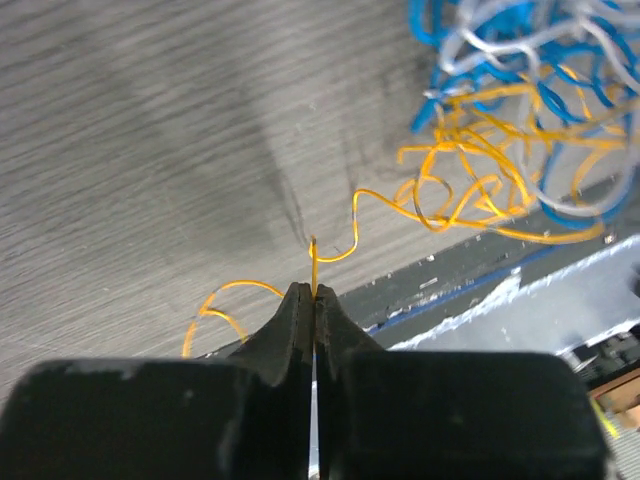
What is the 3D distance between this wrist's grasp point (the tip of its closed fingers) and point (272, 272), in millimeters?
37

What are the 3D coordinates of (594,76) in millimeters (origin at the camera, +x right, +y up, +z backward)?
(105, 64, -150)

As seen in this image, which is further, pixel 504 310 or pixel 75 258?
pixel 504 310

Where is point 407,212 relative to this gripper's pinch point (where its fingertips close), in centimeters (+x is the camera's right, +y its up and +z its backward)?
(4.3, 3.2, -3.3)

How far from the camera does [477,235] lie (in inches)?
8.93

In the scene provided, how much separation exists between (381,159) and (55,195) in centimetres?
10.8

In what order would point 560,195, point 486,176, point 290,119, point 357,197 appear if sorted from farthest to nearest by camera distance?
point 560,195 > point 486,176 > point 357,197 > point 290,119

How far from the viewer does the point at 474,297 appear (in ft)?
0.96

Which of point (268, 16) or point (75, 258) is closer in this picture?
point (268, 16)

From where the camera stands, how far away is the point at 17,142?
9.7cm

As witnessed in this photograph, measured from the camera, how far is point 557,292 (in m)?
0.37

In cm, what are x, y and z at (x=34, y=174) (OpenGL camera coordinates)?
(-7.8, 1.8, -10.5)

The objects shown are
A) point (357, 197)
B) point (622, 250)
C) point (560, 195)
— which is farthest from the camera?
point (622, 250)

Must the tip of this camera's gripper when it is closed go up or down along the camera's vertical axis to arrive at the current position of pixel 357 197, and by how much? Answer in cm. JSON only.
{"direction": "up", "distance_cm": 3.7}

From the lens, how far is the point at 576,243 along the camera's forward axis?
0.29 meters

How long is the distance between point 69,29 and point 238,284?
11.6 cm

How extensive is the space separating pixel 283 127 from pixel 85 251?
0.259 ft

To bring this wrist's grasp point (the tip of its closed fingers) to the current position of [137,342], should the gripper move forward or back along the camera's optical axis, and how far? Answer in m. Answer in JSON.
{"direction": "forward", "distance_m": 0.035}

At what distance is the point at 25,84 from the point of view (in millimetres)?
89

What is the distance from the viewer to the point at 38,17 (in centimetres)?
8.1

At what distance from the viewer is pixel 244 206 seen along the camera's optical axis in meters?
0.14

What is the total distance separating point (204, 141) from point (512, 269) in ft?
0.80

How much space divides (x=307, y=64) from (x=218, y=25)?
26 mm

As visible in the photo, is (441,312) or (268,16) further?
(441,312)

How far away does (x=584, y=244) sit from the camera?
0.975 feet

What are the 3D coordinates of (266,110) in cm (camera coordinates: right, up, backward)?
(-1.6, 3.9, -11.6)

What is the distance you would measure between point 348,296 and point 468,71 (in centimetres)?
14.0
